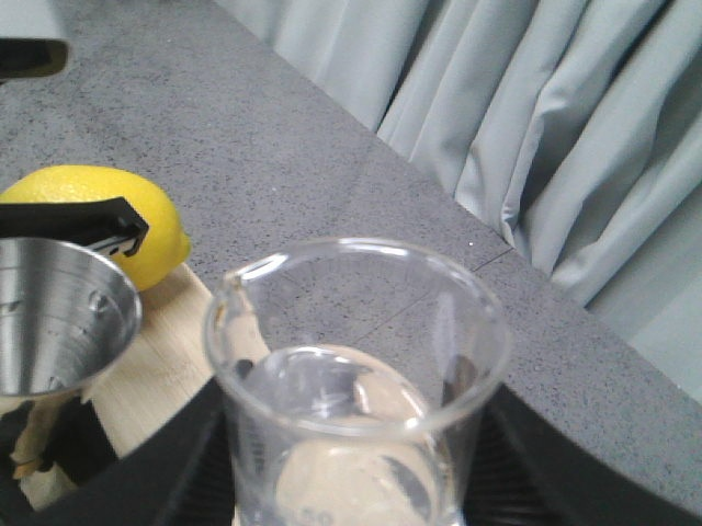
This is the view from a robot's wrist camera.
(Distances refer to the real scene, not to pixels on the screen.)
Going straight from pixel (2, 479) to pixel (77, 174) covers 15.5 cm.
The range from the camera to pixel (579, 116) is 45.8 cm.
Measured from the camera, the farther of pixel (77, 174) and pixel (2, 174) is pixel (2, 174).
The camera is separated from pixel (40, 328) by 14.1 cm.
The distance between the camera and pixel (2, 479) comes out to 13.6 cm.
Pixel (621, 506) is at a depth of 6.5 cm.
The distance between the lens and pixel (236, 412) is 9.8 cm.
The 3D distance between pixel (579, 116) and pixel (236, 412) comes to 44.1 cm.
